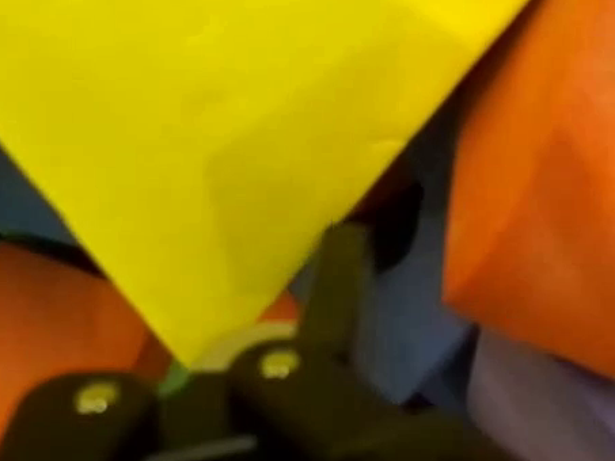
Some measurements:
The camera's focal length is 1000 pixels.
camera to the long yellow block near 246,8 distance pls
Approximately 128 mm.

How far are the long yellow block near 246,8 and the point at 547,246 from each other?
Approximately 51 mm.

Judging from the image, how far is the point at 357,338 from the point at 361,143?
Approximately 31 mm.

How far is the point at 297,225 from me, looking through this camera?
Approximately 149 mm.

